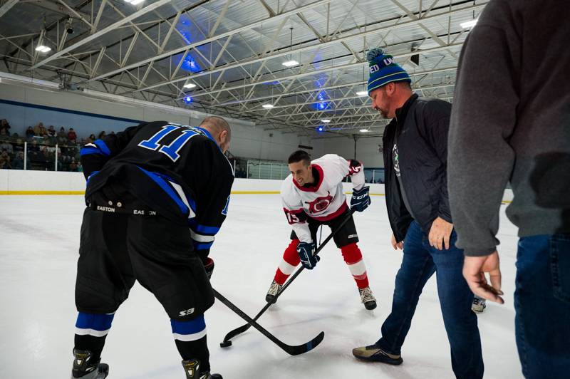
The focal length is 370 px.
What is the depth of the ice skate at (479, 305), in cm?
217.6
